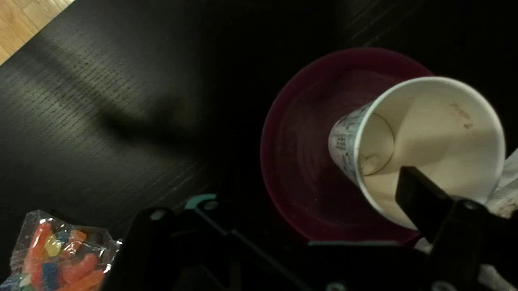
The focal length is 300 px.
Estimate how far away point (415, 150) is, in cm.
24.8
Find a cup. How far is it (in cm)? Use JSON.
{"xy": [427, 127], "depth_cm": 23.1}
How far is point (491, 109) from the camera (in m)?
0.169
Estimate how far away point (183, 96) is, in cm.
27.7
